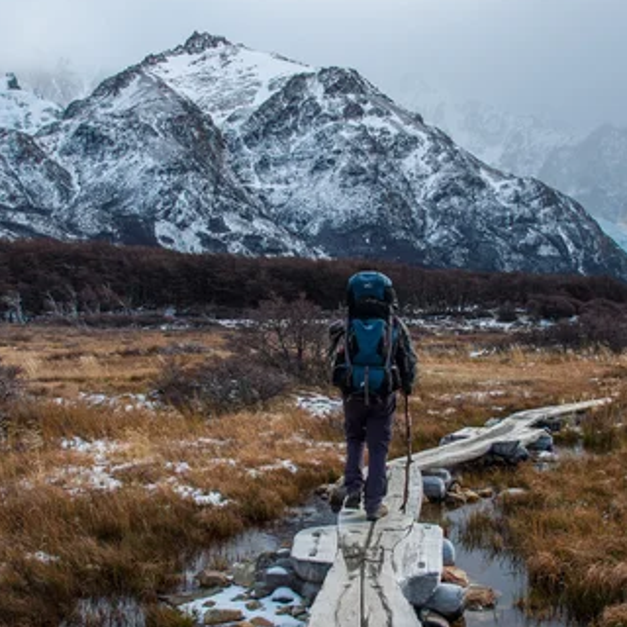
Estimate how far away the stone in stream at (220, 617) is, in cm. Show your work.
Endpoints: (203, 617), (244, 617)
Physical size ~ 34.9 cm
Size in the image = 244 - 203 = 41 px
Focal length ~ 680 px
Distance = focal length * physical size / size in the image = 680 * 34.9 / 41 = 578.8 cm
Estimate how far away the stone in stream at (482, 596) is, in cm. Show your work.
Endpoints: (465, 598), (498, 598)
Physical size ~ 30.0 cm
Size in the image = 498 - 465 = 33 px
Distance = focal length * physical size / size in the image = 680 * 30.0 / 33 = 618.2 cm
